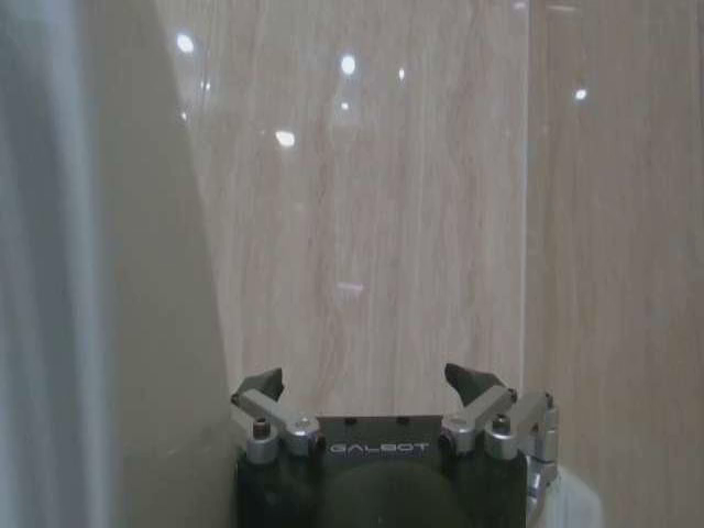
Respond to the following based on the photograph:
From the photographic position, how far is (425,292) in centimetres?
39.0

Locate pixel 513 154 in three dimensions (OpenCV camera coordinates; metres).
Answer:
(0.178, -0.098, 0.400)

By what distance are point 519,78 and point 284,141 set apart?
27.4 cm

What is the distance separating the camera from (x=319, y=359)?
1.242 ft

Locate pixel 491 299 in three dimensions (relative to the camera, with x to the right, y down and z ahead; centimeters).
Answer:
(15.0, 2.5, 39.1)

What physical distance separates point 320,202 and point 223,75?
14.9cm

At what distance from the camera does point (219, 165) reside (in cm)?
38.0

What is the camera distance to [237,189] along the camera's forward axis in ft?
1.243

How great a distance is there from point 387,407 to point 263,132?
261mm

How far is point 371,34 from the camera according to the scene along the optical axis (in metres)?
0.400

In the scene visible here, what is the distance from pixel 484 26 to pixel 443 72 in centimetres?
6.6

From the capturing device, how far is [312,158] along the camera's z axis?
1.272ft

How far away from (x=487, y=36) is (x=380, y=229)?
0.696ft

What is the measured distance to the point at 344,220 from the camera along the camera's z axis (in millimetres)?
387

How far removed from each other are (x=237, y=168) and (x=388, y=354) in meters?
0.222

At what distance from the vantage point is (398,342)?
1.265 feet

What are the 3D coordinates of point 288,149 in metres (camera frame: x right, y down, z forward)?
(-0.072, -0.099, 0.386)

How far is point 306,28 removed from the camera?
397 millimetres
